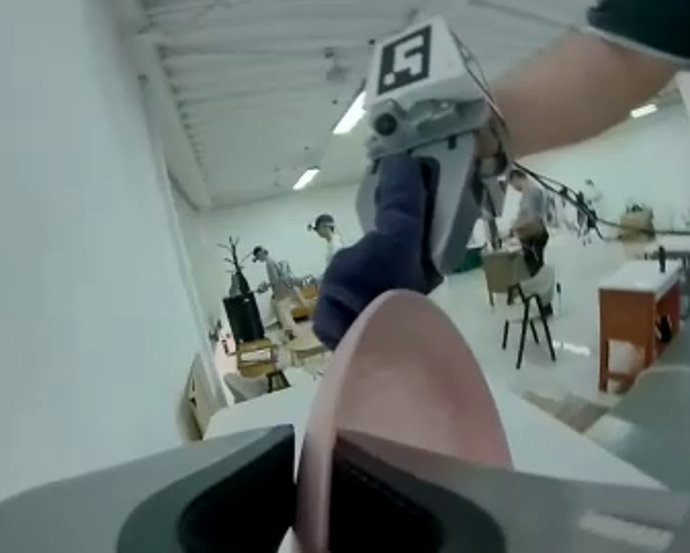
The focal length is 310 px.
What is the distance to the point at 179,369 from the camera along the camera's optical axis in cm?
101.1

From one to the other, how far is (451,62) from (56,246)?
0.622 m

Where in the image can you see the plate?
[402, 396]

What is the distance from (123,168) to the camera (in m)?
0.885

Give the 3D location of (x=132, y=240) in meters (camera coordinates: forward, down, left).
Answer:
(0.847, -0.119, 0.678)

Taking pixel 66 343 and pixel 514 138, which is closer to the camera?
pixel 514 138

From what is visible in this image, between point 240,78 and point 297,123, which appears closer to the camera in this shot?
point 240,78

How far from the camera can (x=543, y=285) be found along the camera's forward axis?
3211 mm

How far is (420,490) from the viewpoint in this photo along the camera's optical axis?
0.065 m

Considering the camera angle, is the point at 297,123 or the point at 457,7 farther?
the point at 297,123

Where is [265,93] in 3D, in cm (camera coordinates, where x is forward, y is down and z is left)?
(245.2, -164.1, 67.0)

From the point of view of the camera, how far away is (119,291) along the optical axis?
65.3 centimetres

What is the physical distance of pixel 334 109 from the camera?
10.305 ft

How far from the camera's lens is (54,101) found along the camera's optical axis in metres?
0.434

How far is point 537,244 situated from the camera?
3386 millimetres

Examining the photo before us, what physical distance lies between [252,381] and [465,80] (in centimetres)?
190.1

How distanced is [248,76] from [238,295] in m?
2.152

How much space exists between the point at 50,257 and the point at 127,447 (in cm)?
39.5
